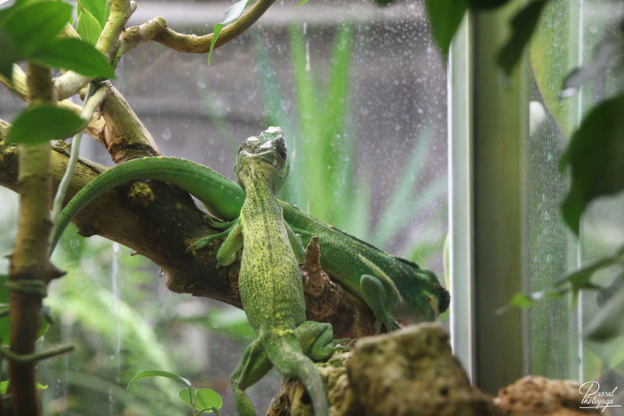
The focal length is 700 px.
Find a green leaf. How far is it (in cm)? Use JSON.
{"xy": [75, 58], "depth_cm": 40.9}
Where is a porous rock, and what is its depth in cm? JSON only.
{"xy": [541, 398], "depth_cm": 45.6}
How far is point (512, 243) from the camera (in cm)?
70.2
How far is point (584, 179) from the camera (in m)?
0.351
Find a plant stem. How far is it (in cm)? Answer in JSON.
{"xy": [76, 148], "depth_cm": 52.7}
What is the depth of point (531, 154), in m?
0.687
